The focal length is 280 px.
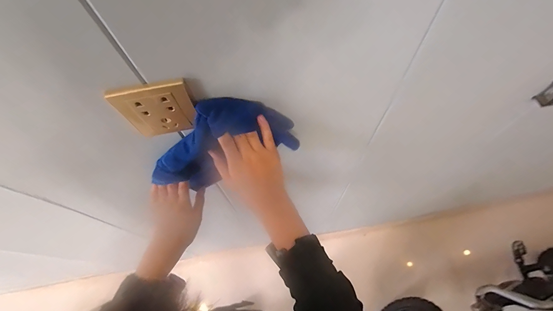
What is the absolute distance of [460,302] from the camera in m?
1.31

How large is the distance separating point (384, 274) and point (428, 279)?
27.2 cm

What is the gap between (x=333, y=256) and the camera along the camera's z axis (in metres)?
1.40

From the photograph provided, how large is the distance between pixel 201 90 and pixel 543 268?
4.776 ft

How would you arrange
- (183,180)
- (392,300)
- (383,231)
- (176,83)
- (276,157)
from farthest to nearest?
(383,231), (392,300), (183,180), (276,157), (176,83)

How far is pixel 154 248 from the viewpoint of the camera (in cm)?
48.1

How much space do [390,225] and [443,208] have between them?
28.1cm

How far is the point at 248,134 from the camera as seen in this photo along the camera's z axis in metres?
0.37

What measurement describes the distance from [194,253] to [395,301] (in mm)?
935

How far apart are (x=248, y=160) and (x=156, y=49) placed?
172 millimetres

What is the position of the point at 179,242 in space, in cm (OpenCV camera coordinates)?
(-17.0, 15.1, 49.1)

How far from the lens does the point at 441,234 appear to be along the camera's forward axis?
1355mm

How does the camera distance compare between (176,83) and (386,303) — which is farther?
(386,303)

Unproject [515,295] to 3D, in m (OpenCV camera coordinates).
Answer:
(0.828, 0.484, 0.975)

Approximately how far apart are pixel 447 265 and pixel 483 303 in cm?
34.0

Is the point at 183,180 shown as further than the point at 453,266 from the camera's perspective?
No

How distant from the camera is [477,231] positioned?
53.28 inches

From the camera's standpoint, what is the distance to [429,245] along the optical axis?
1.34 meters

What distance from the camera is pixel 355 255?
1.38 metres

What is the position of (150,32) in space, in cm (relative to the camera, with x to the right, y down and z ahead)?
(-12.6, -12.3, 28.1)

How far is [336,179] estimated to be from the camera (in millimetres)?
649

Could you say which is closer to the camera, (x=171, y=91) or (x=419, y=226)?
(x=171, y=91)

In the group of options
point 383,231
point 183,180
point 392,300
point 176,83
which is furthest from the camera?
point 383,231
